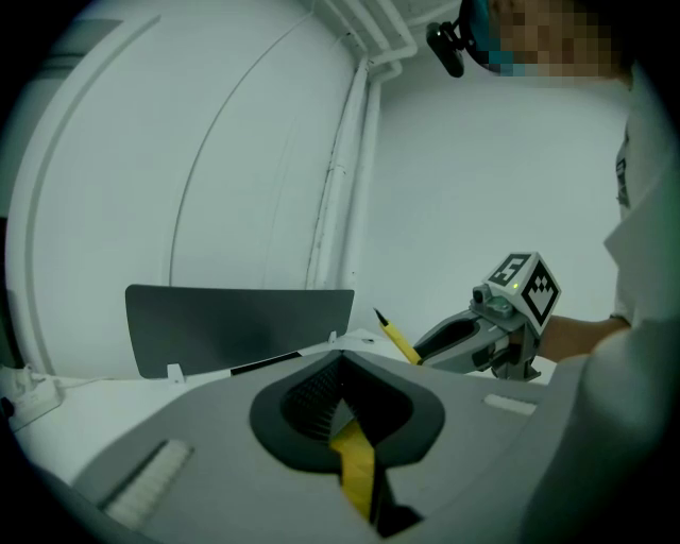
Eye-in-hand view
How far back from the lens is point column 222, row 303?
Point column 222, row 303 sits about 0.342 m away.

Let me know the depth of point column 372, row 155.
0.830 m, roughly.

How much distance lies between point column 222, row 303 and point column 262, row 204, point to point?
Somewhere around 0.355 m.

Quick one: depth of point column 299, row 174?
Estimated at 0.593 m.

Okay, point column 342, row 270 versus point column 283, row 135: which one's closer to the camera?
Looks like point column 283, row 135.

